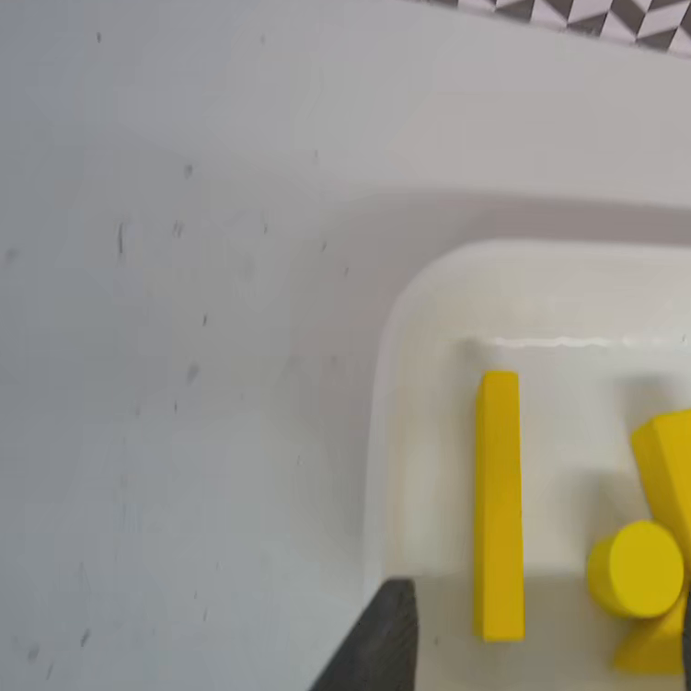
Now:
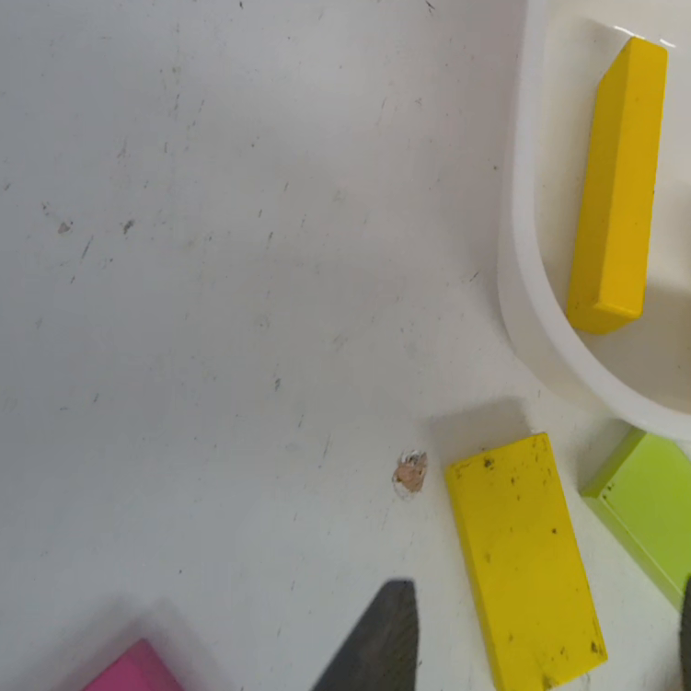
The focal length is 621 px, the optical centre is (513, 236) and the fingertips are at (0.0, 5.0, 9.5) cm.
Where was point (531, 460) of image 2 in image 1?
out of view
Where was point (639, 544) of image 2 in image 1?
out of view
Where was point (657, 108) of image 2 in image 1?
[514, 431]
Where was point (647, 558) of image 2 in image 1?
out of view
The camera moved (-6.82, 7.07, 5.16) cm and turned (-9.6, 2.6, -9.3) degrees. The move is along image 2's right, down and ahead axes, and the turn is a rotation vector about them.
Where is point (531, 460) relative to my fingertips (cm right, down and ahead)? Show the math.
In image 1: out of view, so can't triangulate
Depth ≈ 18.7 cm
Right of the camera ≈ 0.5 cm
Down from the camera ≈ 6.3 cm
From the fingertips = (right, down, depth) − fingertips = (0.5, 6.3, 18.7) − (0.0, 5.0, 9.5) = (0.5, 1.3, 9.2) cm
Between the fingers? no
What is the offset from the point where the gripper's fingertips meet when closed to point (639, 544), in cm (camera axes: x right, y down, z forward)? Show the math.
In image 1: out of view, so can't triangulate
Depth ≈ 18.9 cm
Right of the camera ≈ 3.8 cm
Down from the camera ≈ 8.7 cm
From the fingertips = (right, down, depth) − fingertips = (3.8, 8.7, 18.9) − (0.0, 5.0, 9.5) = (3.8, 3.7, 9.4) cm
Between the fingers? no
